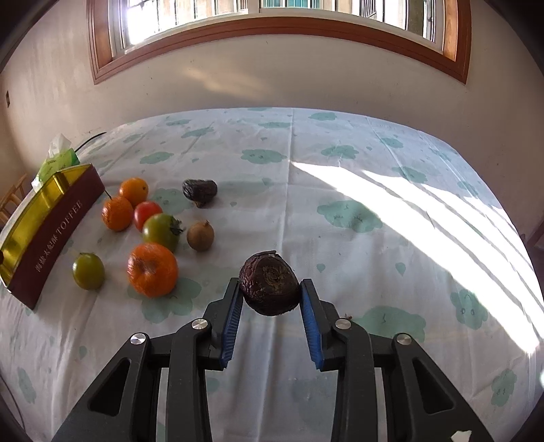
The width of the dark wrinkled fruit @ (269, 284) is 1 inch.
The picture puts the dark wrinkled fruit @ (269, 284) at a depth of 4 inches.
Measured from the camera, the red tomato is 7 inches away.
